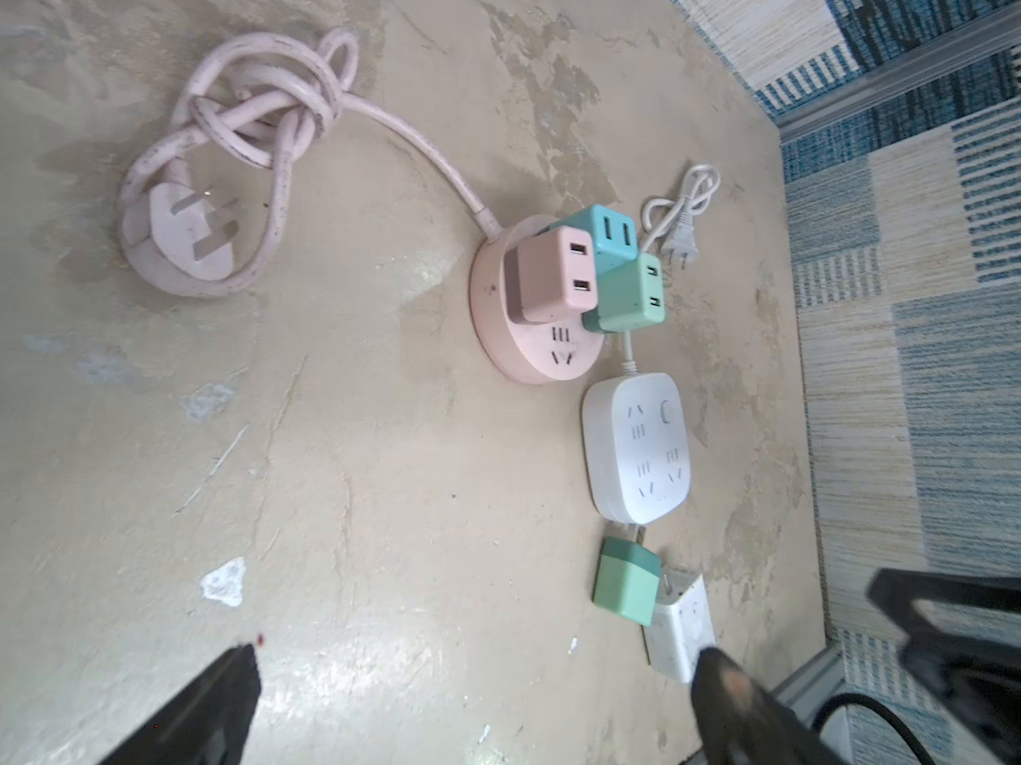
If a slot were cut just big enough for the white square power strip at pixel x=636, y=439 to pass through lying flat, could the plug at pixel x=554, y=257 also pass through it? Answer: Yes.
If a claw at its widest opening fit the white square power strip with no room to spare, could it pick up the plug? Answer: Yes.
